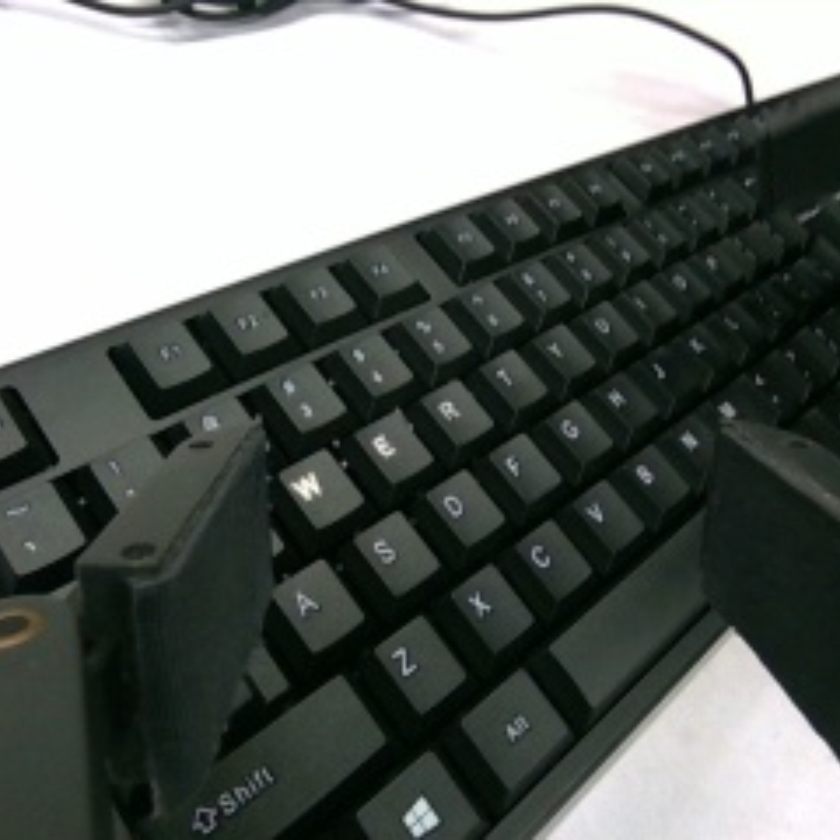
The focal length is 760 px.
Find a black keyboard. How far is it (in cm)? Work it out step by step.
Pixel: (495, 365)
Endpoints: (392, 232), (582, 777)
Span in the image = √((582 − 392)² + (777 − 232)²) = 577 px
Actual span ≈ 13.4 cm
Distance from the camera = focal length × actual span / span in the image = 760 × 13.4 / 577 = 17.6 cm
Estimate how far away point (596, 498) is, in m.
0.170
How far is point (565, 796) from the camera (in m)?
0.138
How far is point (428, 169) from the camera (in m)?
0.252
